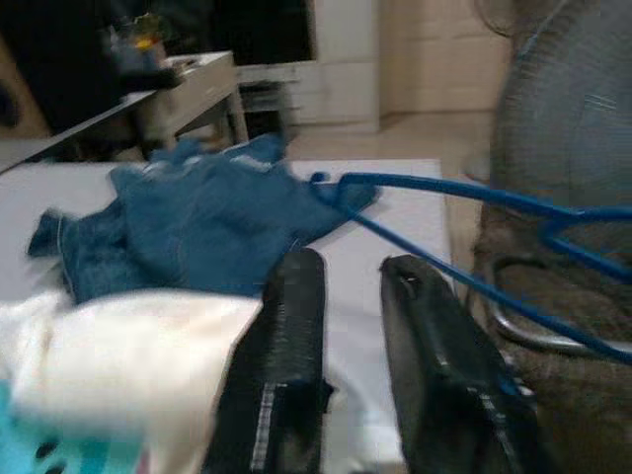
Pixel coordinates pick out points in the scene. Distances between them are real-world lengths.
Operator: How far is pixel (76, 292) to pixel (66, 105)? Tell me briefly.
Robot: Roughly 27in in a straight line.
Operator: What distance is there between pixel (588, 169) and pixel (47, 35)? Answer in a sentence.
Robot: It comes to 39in.
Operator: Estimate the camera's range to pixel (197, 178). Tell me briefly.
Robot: 19in or so.
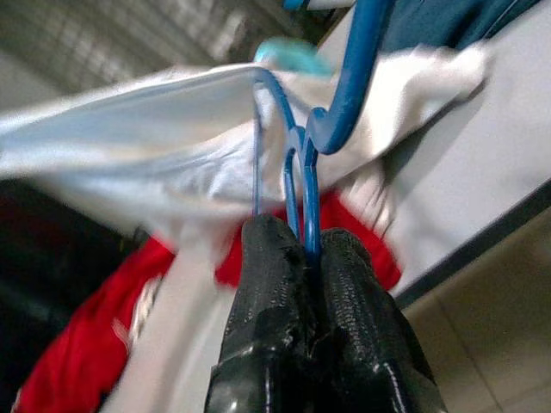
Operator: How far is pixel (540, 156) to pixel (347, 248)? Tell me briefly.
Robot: Roughly 7in in a straight line.
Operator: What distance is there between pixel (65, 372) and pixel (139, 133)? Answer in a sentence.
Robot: It comes to 26in.
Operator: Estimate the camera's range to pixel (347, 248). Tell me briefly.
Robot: 3in or so.
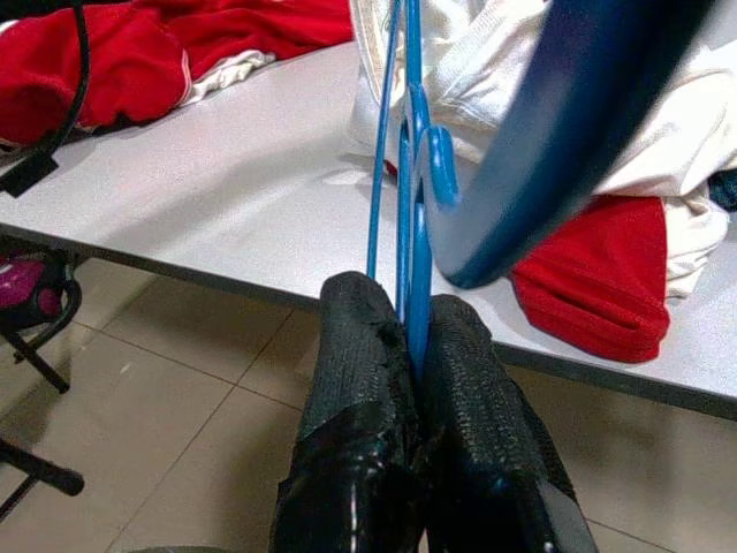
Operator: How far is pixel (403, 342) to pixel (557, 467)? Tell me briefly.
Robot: Roughly 1in in a straight line.
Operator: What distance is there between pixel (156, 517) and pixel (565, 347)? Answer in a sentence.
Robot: It comes to 39in.
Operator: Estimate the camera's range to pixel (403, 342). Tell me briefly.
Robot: 3in or so.
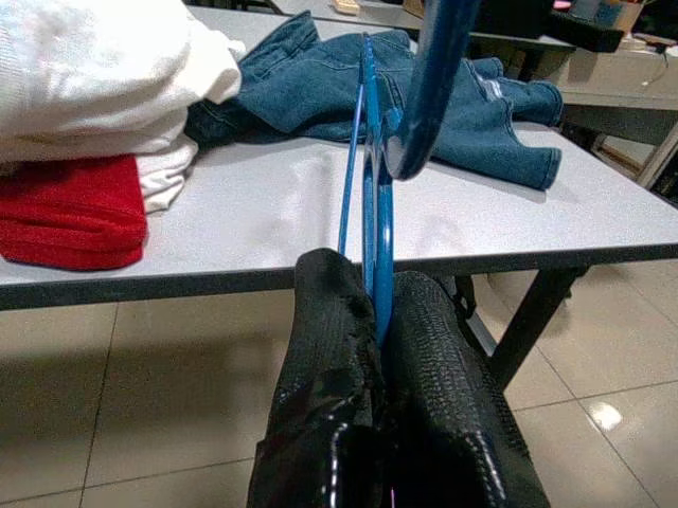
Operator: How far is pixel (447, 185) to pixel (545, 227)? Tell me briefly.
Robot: Roughly 3in in a straight line.
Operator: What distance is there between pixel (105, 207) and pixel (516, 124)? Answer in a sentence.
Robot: It comes to 17in.
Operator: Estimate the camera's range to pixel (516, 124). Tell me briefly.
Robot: 19in or so.
